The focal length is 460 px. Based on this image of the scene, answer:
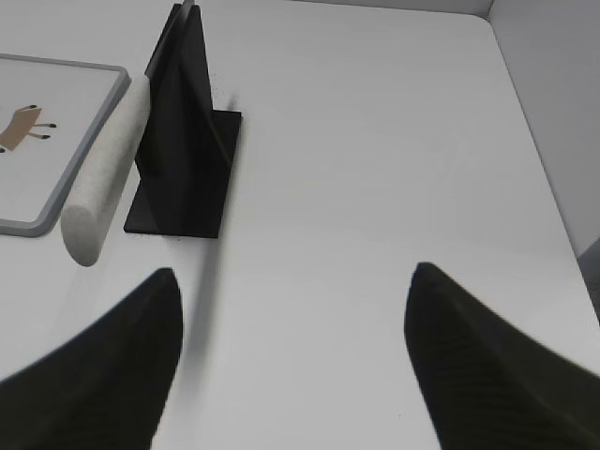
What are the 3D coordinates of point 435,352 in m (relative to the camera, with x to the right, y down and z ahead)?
(0.029, 0.032, 0.101)

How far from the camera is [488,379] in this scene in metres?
0.079

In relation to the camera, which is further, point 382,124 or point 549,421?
point 382,124

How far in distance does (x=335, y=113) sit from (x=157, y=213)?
0.221 metres

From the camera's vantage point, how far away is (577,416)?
0.205 ft

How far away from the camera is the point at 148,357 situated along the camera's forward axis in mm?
94

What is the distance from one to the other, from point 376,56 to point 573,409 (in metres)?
0.537

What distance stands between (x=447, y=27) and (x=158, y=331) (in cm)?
60.4

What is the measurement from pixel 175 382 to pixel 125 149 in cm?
16.2

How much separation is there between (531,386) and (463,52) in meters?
0.567

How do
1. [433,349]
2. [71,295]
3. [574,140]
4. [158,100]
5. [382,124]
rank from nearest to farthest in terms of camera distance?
[433,349]
[158,100]
[71,295]
[574,140]
[382,124]

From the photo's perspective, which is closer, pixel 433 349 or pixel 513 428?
pixel 513 428

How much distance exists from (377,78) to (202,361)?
1.194ft

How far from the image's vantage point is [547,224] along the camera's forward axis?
412 millimetres

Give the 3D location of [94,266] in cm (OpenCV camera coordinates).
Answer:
(-16.4, 4.6, 36.5)

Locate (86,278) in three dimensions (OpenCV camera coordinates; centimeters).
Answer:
(-16.6, 5.5, 35.8)

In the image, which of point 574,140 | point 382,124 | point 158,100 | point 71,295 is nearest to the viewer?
point 158,100

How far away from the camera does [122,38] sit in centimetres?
54.7

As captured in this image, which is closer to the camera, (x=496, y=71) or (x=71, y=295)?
(x=71, y=295)

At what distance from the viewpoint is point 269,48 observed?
554 millimetres

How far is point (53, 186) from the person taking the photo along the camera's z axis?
404 mm

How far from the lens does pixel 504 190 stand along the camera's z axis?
43.3 cm

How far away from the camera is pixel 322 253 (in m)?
0.383
